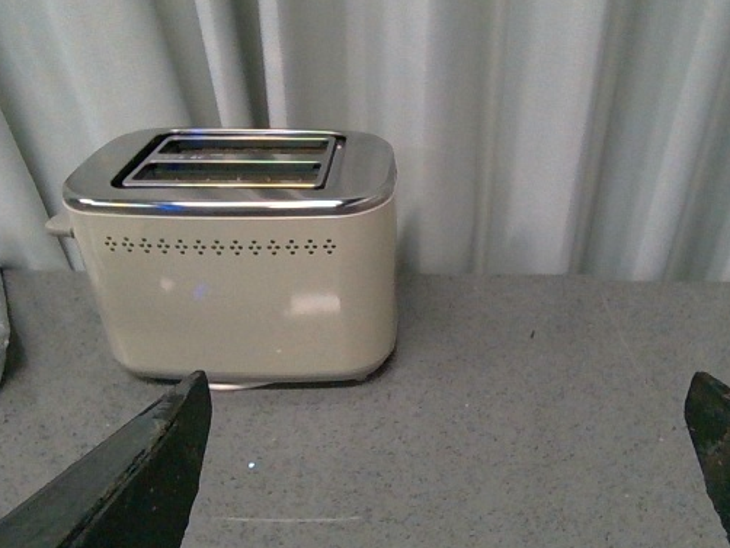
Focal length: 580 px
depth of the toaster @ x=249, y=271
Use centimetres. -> The depth of the toaster @ x=249, y=271 is 43 centimetres.
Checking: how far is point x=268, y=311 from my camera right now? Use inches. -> The estimated depth of point x=268, y=311 from the camera is 18 inches.
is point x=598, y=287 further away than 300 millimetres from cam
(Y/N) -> Y
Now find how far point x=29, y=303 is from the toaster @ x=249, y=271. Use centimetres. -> The toaster @ x=249, y=271 and point x=29, y=303 are 34 centimetres apart.
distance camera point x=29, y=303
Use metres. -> The depth of point x=29, y=303 is 0.63 metres.
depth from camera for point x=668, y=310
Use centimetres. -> In camera coordinates, point x=668, y=310 has a depth of 59 centimetres.
